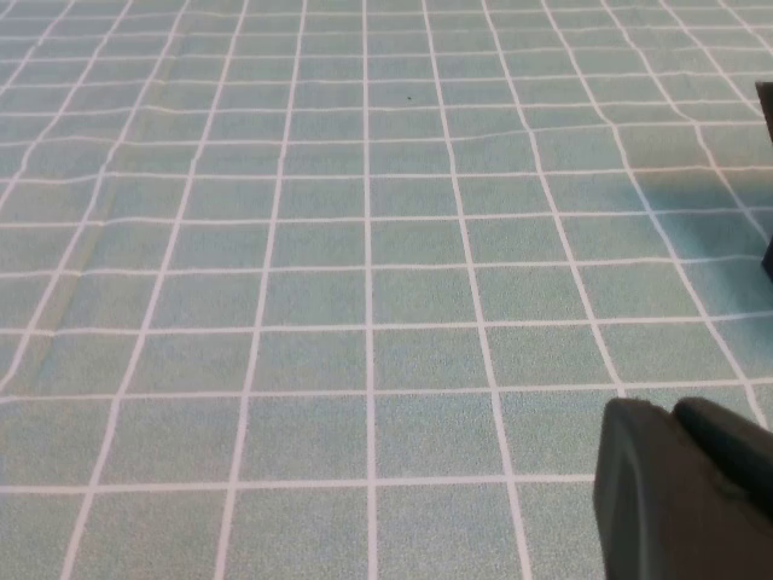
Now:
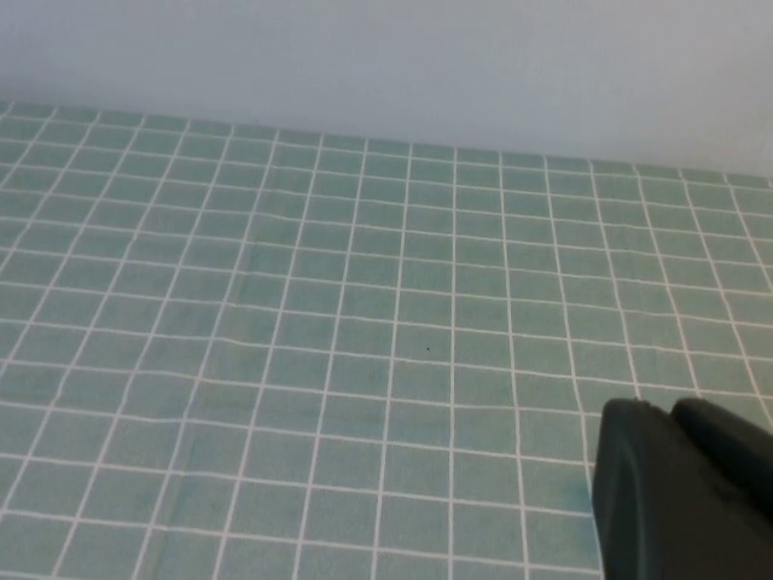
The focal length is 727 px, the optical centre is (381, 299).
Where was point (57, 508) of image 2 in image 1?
out of view
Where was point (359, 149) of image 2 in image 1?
out of view
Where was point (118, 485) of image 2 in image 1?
[15, 240]
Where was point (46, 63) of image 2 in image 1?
out of view
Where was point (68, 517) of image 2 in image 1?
out of view
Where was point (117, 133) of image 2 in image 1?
out of view
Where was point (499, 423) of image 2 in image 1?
[509, 141]
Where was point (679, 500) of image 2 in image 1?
on the gripper
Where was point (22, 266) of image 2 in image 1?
out of view
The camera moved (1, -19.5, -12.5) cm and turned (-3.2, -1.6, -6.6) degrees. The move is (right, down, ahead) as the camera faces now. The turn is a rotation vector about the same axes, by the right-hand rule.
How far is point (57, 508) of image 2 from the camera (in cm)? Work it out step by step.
In image 1: out of view, so can't triangulate
Depth: about 48.1 cm
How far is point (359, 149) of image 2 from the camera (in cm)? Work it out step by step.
In image 1: out of view, so can't triangulate
Depth: about 77.2 cm
